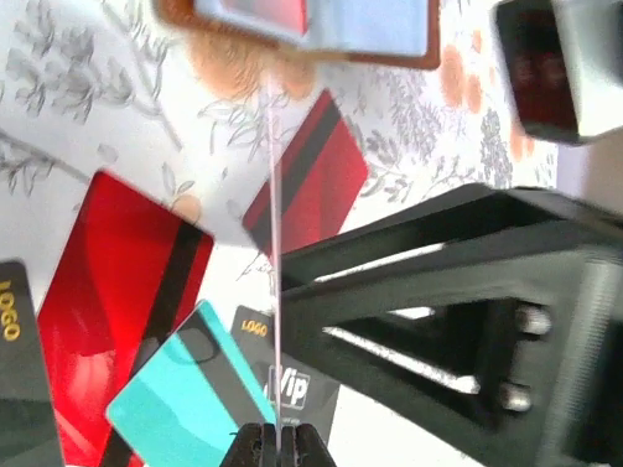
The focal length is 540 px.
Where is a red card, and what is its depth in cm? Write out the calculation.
Location: (126, 281)
Opposite edges: (67, 462), (152, 201)
Size in the image = √((152 − 67)² + (462 − 201)²) = 274 px
Real size ≈ 8.3 cm
Distance = focal length × real size ÷ size in the image = 540 × 8.3 ÷ 274 = 16.4 cm
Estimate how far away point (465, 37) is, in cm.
37.4
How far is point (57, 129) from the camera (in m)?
0.150
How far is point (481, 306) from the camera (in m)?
0.177
